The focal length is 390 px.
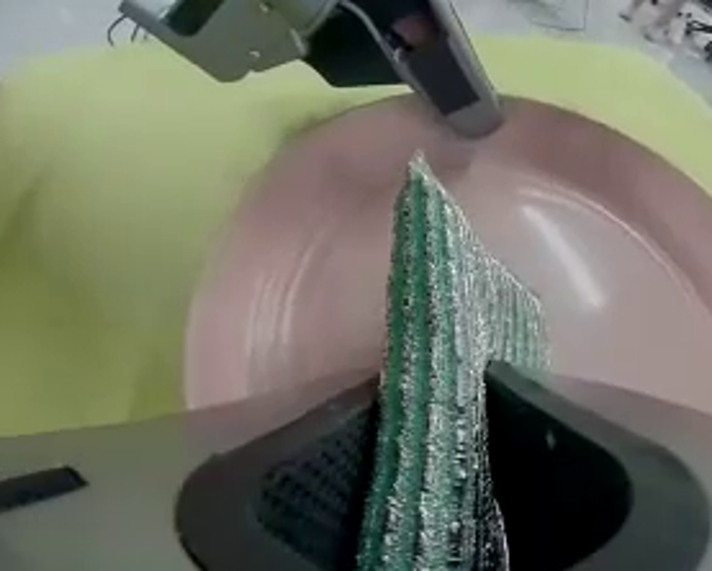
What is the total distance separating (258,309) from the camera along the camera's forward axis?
0.164 meters

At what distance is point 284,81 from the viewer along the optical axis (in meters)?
0.239

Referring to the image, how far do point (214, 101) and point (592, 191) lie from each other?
0.236m

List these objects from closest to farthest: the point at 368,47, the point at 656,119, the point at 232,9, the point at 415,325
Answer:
the point at 415,325 < the point at 232,9 < the point at 368,47 < the point at 656,119

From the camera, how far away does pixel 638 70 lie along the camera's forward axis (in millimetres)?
295

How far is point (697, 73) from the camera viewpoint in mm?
1793

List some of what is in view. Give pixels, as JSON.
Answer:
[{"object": "scrubber", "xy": [438, 399]}, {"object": "plate", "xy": [661, 273]}]

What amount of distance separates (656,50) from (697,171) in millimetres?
2963

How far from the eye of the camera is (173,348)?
16.5cm

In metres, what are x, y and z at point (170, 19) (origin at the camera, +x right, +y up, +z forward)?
(-0.080, 0.099, 0.129)

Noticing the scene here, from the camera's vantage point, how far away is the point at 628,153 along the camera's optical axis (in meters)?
0.169

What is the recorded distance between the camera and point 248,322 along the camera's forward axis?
16.1 centimetres

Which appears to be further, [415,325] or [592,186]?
[592,186]

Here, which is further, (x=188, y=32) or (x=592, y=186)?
(x=592, y=186)

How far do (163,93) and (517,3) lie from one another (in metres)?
2.788

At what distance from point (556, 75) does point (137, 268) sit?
0.341 metres

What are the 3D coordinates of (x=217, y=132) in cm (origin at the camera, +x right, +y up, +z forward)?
(-8.4, 8.5, 21.5)

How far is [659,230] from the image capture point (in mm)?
171
